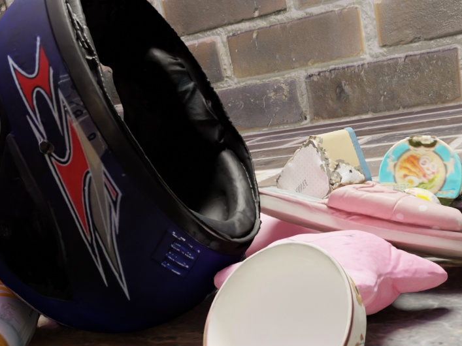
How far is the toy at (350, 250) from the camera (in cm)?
53.2
